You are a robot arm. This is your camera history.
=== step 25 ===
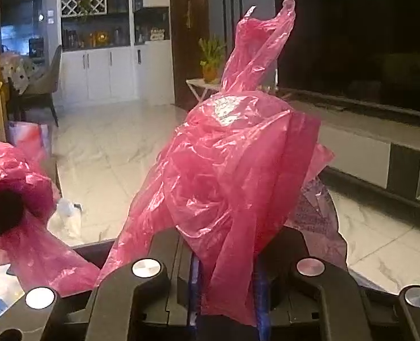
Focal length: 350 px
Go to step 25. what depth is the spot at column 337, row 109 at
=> Around 167 cm.
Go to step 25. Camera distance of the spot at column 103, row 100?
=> Around 459 cm.
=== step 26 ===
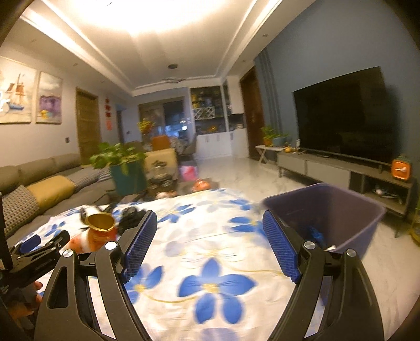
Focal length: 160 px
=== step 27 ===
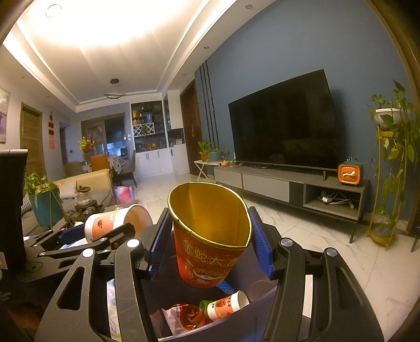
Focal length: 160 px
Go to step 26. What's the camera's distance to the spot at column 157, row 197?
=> Around 77 cm.
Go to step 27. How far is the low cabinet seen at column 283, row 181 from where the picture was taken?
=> Around 124 cm.
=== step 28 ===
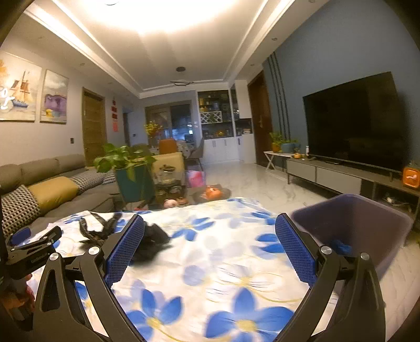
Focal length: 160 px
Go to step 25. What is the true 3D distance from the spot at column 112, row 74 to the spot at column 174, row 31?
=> Around 108 cm.
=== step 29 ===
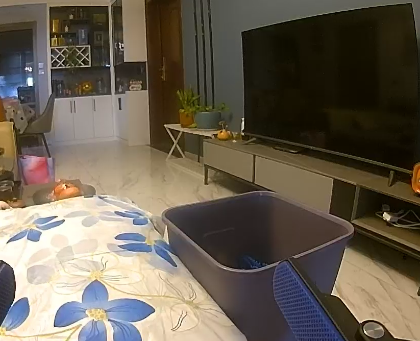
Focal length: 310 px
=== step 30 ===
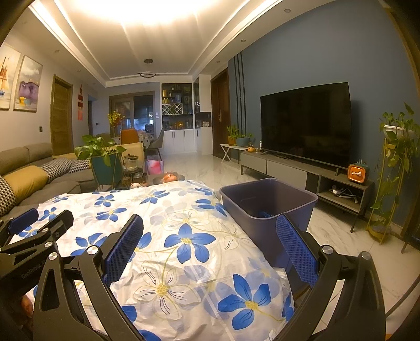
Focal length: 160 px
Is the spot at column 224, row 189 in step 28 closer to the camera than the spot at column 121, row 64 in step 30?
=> Yes.
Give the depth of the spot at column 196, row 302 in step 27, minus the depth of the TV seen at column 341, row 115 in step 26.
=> -84 cm.
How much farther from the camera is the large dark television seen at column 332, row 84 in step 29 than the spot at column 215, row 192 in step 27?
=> 155 cm.
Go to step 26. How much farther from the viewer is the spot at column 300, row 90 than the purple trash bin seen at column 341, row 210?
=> Around 136 cm.
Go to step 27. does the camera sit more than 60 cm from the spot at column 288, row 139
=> Yes.
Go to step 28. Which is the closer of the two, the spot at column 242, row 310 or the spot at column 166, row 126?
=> The spot at column 242, row 310.
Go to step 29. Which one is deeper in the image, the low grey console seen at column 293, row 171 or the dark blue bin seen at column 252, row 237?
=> The low grey console.
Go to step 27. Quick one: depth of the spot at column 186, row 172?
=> Around 446 cm.
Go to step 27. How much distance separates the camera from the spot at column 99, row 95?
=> Around 327 cm.
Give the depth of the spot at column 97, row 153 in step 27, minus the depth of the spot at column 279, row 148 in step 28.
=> 144 cm.
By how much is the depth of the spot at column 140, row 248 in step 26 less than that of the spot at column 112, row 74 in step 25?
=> 446 cm.
